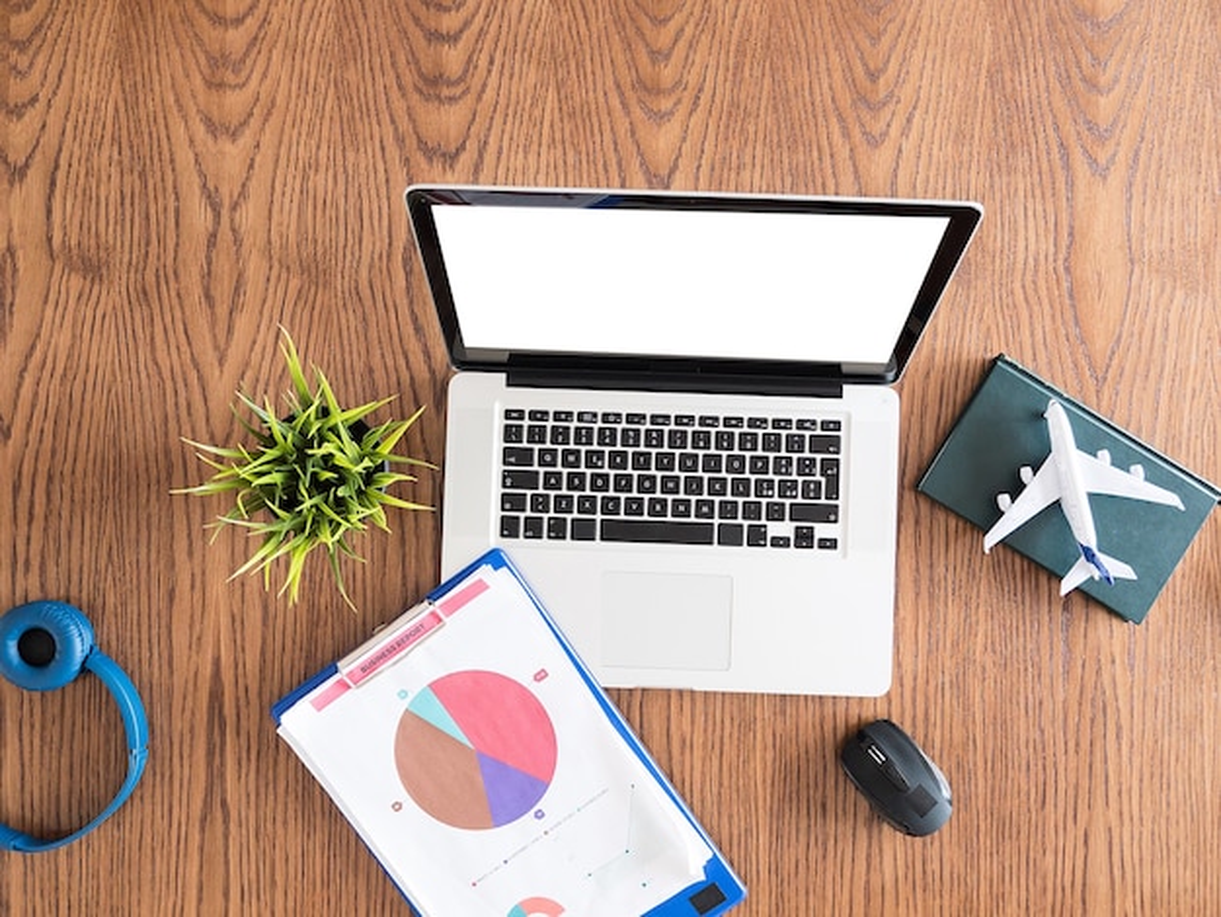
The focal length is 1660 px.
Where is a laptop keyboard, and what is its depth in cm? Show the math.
Location: (671, 478)
Edge pixels: (504, 475), (839, 486)
Size in the image = sqrt((839 - 504)**2 + (486 - 475)**2) = 335 px
True size ~ 26.8 cm
Depth = focal length * true size / size in the image = 1660 * 26.8 / 335 = 132.8 cm
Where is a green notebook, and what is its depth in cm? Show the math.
Location: (1046, 535)
Edge pixels: (956, 422), (1182, 555)
Size in the image = sqrt((1182 - 956)**2 + (555 - 422)**2) = 262 px
True size ~ 21.1 cm
Depth = focal length * true size / size in the image = 1660 * 21.1 / 262 = 133.7 cm
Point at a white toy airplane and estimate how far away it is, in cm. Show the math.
Location: (1075, 500)
Edge pixels: (1044, 414), (1120, 578)
Size in the image = sqrt((1120 - 1044)**2 + (578 - 414)**2) = 181 px
True size ~ 14.2 cm
Depth = focal length * true size / size in the image = 1660 * 14.2 / 181 = 130.2 cm
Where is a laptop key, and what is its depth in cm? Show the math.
Location: (658, 531)
Edge pixels: (601, 529), (714, 533)
Size in the image = sqrt((714 - 601)**2 + (533 - 529)**2) = 113 px
True size ~ 9.0 cm
Depth = focal length * true size / size in the image = 1660 * 9.0 / 113 = 132.2 cm
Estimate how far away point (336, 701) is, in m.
1.312
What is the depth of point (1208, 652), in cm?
133.8
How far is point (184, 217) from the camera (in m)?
1.350
